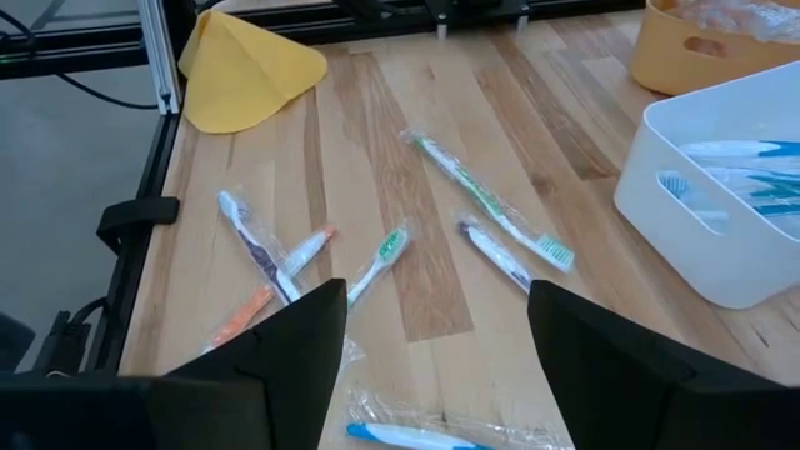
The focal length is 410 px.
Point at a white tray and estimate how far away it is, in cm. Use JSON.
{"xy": [733, 200], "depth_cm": 23.1}
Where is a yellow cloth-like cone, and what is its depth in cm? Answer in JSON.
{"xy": [244, 56], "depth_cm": 39.7}
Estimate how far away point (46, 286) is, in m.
1.328
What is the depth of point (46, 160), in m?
1.706
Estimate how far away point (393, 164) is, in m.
0.372
